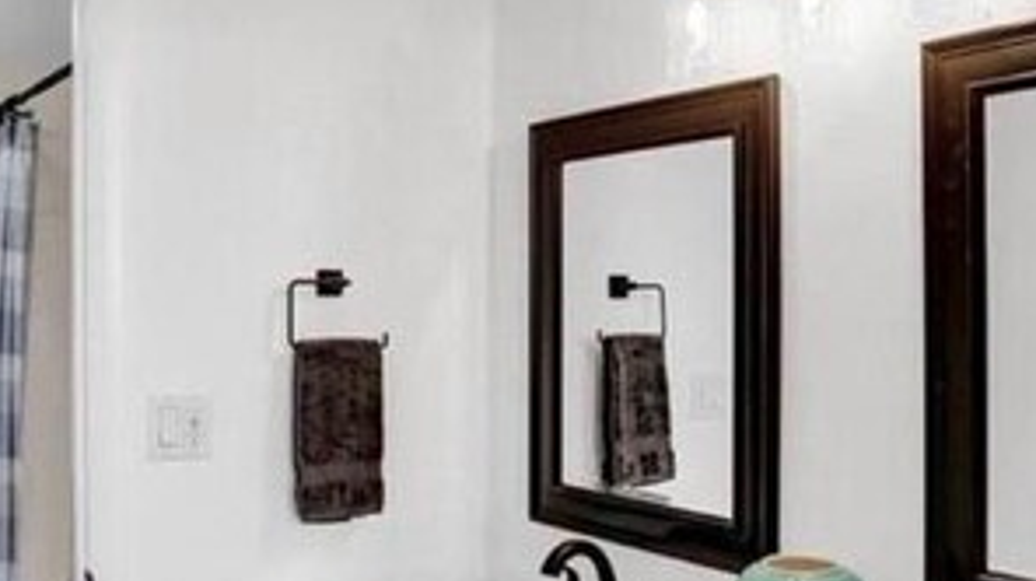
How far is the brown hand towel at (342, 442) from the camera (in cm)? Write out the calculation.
Endpoints: (338, 338), (337, 523)
True span ≈ 34.7 cm
Apparent span = √((338 - 337)² + (523 - 338)²) = 185 px
Focal length ≈ 1210 px
Depth = focal length × true span / apparent span = 1210 × 34.7 / 185 = 227.0 cm
